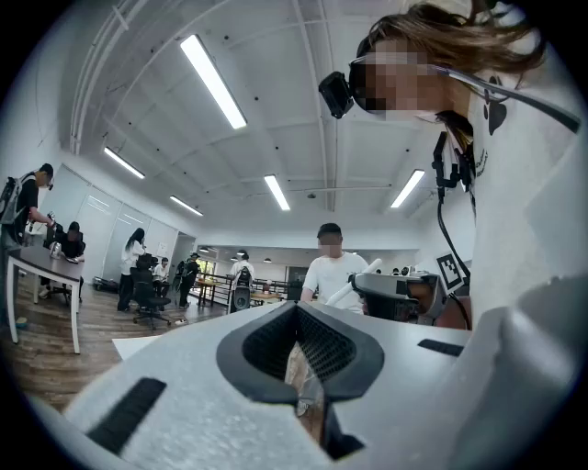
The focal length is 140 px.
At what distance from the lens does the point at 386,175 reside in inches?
112.19

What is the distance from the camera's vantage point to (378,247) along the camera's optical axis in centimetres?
382.1

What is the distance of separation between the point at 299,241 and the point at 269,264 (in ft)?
6.87

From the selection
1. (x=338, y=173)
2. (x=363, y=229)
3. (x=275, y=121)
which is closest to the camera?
(x=275, y=121)

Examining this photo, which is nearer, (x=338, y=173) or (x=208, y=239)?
(x=338, y=173)

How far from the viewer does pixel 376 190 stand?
340.6 cm

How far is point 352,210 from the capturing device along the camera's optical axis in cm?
432.1

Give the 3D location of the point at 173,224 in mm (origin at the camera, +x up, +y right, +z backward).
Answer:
(345, -4470, -4146)

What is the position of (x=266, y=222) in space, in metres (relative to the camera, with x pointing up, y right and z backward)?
(0.397, -0.977, -4.835)

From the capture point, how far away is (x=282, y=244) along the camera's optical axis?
14.749ft

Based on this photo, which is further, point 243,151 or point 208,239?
point 208,239

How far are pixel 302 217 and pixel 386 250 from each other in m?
2.87

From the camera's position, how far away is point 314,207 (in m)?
4.63

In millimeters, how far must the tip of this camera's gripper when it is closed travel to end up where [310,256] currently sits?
5492

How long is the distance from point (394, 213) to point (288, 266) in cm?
439.8

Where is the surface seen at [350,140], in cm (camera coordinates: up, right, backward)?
(178.2, 107.0, -225.4)

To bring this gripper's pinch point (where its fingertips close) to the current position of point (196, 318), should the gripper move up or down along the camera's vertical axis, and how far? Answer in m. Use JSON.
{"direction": "down", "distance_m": 1.893}

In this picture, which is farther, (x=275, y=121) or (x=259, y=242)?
(x=259, y=242)

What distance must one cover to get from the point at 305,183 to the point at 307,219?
4.221 feet

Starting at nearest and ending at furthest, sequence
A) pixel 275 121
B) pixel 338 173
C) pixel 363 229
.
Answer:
pixel 275 121 < pixel 338 173 < pixel 363 229

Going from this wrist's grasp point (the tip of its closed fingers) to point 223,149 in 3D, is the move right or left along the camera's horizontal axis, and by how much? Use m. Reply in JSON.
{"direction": "left", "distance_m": 1.712}

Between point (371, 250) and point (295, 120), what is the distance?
3901 mm

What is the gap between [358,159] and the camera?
2.62 metres

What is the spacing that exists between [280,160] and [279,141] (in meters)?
0.51

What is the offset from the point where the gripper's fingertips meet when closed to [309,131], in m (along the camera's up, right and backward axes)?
(2.009, 0.272, -2.179)

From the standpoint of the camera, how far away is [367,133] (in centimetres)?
203.4

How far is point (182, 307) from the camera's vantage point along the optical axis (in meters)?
2.96
